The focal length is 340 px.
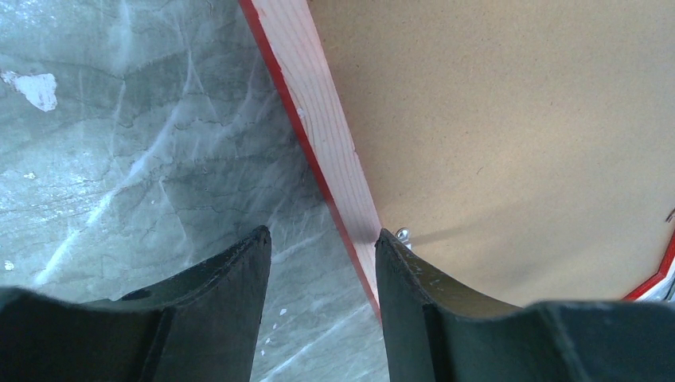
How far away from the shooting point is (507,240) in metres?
0.22

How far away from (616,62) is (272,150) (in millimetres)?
191

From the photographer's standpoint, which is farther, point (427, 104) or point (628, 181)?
point (628, 181)

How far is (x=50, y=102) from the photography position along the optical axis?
0.323 feet

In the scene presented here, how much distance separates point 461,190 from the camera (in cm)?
17.7

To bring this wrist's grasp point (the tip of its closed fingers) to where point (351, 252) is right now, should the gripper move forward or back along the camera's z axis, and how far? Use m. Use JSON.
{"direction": "forward", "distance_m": 0.025}

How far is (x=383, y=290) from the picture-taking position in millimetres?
121

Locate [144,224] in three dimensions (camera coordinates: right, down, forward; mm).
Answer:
(-72, 12, 127)

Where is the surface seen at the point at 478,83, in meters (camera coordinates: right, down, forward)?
(0.062, -0.048, 0.149)

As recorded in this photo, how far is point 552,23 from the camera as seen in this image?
0.15 meters

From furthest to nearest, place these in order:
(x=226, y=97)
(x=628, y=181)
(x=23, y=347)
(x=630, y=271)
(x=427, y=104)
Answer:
(x=630, y=271), (x=628, y=181), (x=427, y=104), (x=226, y=97), (x=23, y=347)

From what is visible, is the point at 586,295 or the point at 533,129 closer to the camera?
the point at 533,129

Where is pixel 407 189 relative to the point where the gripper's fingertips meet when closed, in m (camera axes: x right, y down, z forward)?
(0.040, -0.019, 0.012)

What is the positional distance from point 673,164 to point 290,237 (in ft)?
1.05

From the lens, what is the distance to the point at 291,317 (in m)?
0.18

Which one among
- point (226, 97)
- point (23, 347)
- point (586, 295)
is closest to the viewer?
point (23, 347)

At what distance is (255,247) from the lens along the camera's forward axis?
12.0 centimetres

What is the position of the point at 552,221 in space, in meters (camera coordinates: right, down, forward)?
(0.149, 0.020, 0.234)

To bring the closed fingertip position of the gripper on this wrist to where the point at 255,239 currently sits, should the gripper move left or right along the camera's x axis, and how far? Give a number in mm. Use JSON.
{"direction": "left", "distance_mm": 23}

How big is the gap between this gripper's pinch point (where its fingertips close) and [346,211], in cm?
1.5

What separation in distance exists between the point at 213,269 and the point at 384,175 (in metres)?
0.08

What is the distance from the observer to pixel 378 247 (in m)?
0.14

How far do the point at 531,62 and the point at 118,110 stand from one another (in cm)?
16.9

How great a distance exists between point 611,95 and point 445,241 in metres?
0.13

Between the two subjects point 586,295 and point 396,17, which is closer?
point 396,17

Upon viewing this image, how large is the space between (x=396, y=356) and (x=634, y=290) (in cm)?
43.9

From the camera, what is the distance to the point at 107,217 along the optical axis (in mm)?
120
